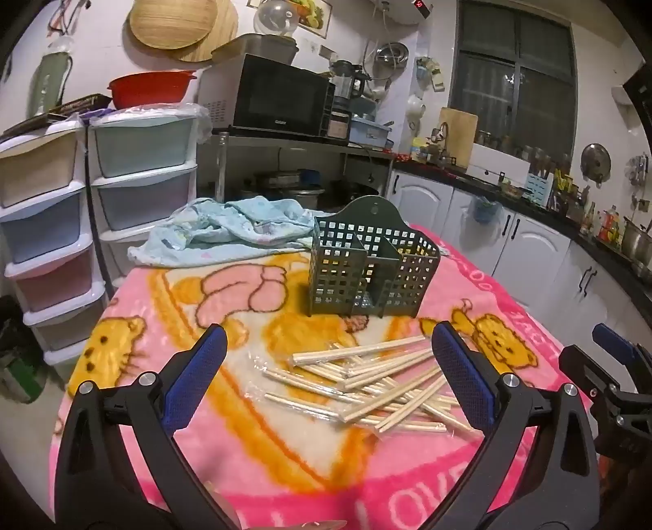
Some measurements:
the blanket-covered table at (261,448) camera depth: 16.7 centimeters.
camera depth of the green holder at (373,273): 34.1 centimeters.
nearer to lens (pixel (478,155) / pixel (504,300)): Pixel (504,300).
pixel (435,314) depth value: 38.0 centimeters.
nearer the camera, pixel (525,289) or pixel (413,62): Pixel (525,289).
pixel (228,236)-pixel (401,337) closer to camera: Pixel (401,337).
